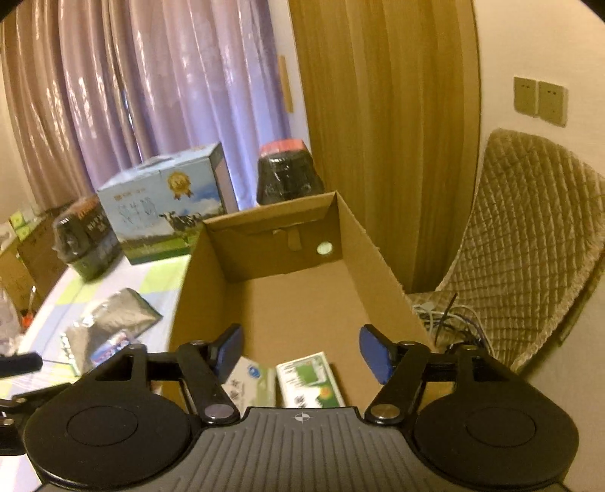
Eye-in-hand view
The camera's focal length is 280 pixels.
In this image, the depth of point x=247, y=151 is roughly 138.9 cm.
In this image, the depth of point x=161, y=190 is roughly 49.3 cm.
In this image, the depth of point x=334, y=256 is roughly 48.7 cm.
